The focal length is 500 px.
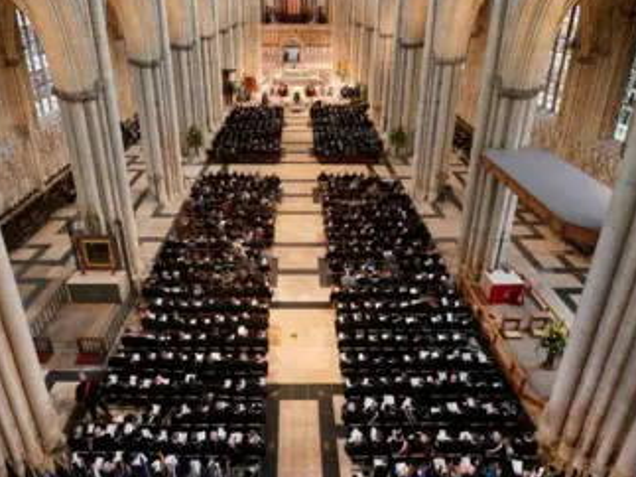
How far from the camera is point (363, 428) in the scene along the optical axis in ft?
32.9

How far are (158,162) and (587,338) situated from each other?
1669cm

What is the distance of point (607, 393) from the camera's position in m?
8.91

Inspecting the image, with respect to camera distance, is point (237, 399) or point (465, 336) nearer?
point (237, 399)

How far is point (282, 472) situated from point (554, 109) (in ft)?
66.9

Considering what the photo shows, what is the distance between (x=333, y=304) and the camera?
14534mm

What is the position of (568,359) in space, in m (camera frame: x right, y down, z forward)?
(4.53, 2.19, 9.48)

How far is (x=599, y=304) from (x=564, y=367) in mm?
1621

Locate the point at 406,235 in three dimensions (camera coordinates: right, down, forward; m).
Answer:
(2.93, -0.13, 17.06)

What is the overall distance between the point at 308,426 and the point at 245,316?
342 centimetres

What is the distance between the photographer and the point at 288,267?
16.8 metres

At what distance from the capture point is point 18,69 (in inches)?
781

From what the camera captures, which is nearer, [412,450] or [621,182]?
[621,182]

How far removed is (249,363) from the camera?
11354 millimetres

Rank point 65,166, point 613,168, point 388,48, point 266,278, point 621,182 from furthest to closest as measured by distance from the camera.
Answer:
point 388,48 → point 65,166 → point 613,168 → point 266,278 → point 621,182

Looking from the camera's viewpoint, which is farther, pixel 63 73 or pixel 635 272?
pixel 63 73

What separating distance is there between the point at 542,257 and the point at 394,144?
11260mm

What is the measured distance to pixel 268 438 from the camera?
1049 cm

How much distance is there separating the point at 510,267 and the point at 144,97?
1485 cm

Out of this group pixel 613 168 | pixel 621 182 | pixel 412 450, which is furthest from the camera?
pixel 613 168

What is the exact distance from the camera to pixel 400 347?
40.0 ft

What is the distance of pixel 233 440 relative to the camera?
9.43 metres

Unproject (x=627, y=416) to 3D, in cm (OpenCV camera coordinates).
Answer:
(516, 297, 881)
